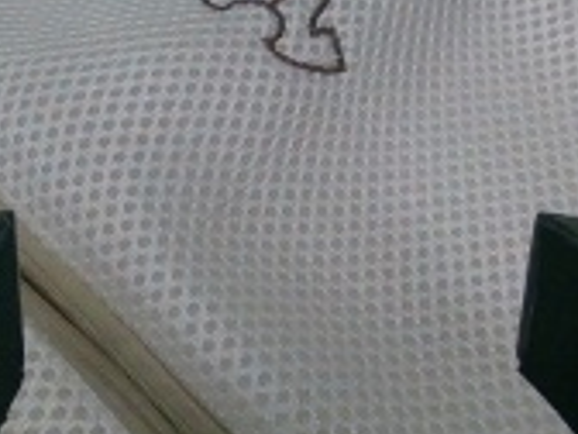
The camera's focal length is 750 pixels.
Say the depth of the point at (407,291). Answer: Around 16.4 centimetres.
Depth comparison between the point at (204,370) and the point at (500,242): which is farther? Answer: The point at (500,242) is further away.
depth from camera for the point at (266,1) Answer: 18.8 centimetres or so.
Find the distance between the point at (159,194) and the camera. Answer: The camera is 16.1 centimetres from the point at (159,194).
How far does the camera sit from the point at (94,53)? Answer: Maybe 17.5 centimetres.
From this vantage point, how far off is the point at (356,8)? Answer: Close to 19.0 centimetres.
What's the spatial distance between the point at (94,53) and the point at (500,242)? Answer: roughly 10.3 centimetres
